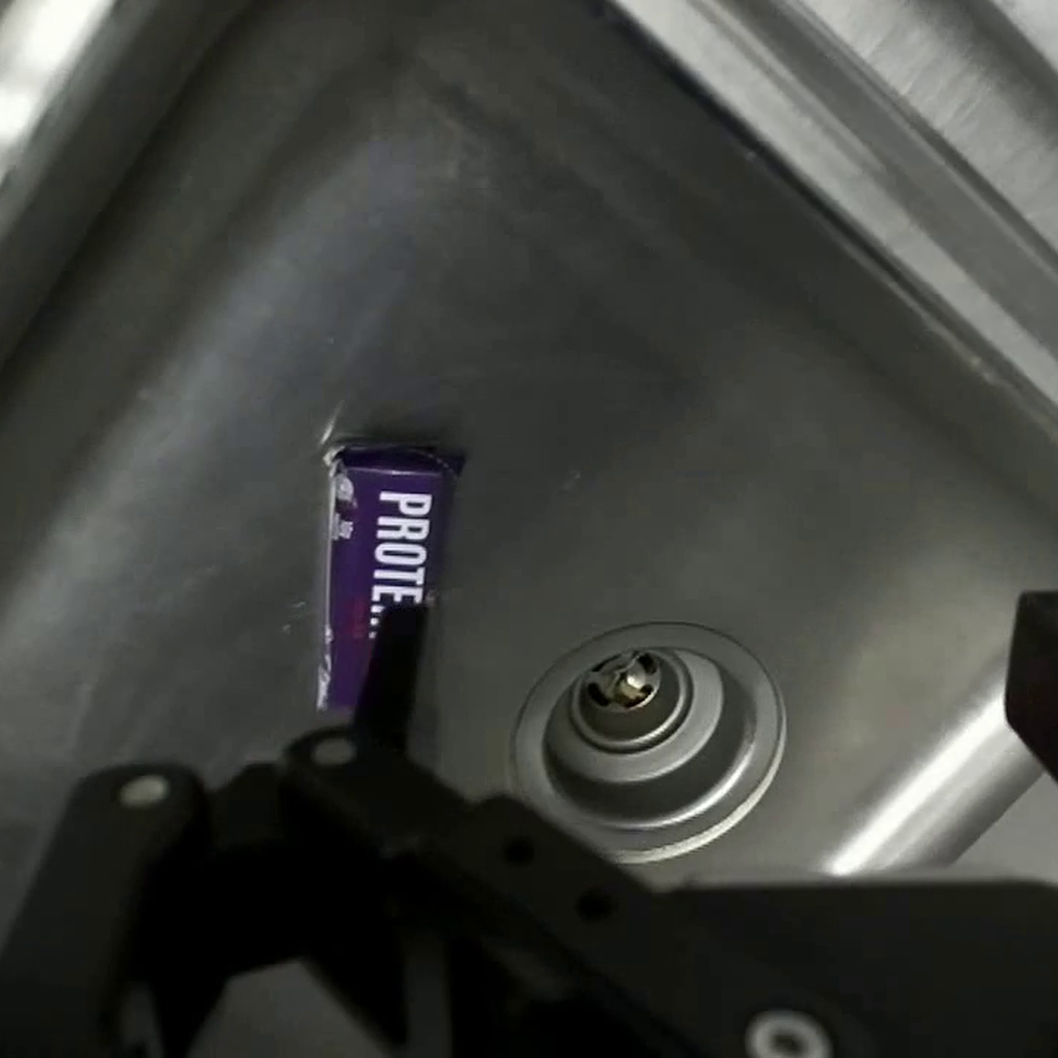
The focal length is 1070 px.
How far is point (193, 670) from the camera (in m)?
0.39
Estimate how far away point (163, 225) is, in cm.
32.4
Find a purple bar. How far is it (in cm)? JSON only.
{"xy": [396, 482], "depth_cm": 36.0}
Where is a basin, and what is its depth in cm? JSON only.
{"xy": [447, 244], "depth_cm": 34.8}
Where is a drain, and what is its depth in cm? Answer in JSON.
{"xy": [650, 725], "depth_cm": 45.4}
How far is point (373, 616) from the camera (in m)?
0.38
